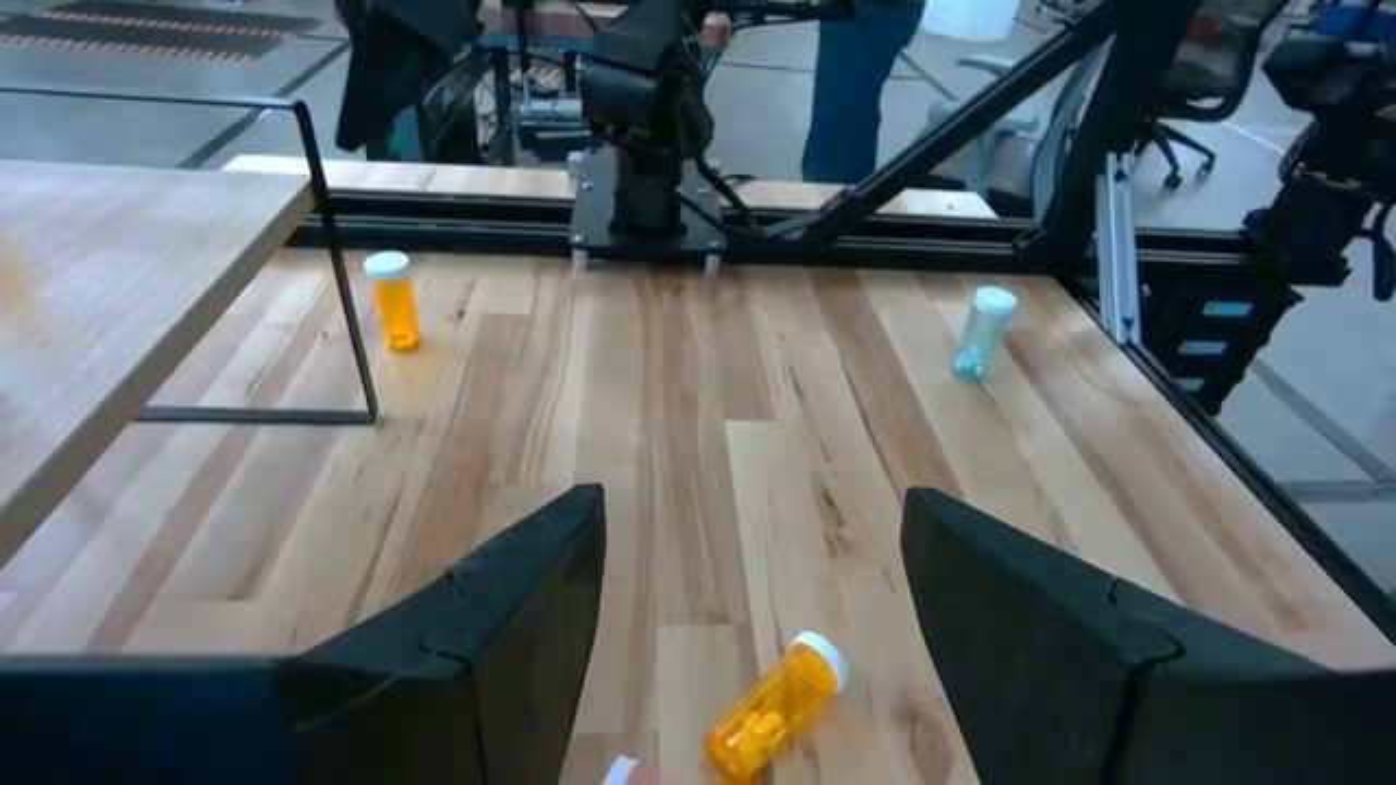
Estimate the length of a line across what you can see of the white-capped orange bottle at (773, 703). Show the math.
Physical size ≈ 2.5 cm
Edge pixels: (755, 685), (800, 730)
Apparent size = √((800 - 755)² + (730 - 685)²) = 64 px
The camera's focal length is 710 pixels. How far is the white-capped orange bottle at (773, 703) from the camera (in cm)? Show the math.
Distance = focal length × physical size / apparent size = 710 × 2.5 / 64 = 27.7 cm
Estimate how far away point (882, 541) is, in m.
0.373
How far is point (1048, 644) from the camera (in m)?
0.071
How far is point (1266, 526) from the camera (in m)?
0.403
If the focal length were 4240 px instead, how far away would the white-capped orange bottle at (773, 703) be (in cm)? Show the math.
Distance = focal length × physical size / apparent size = 4240 × 2.5 / 64 = 165.6 cm
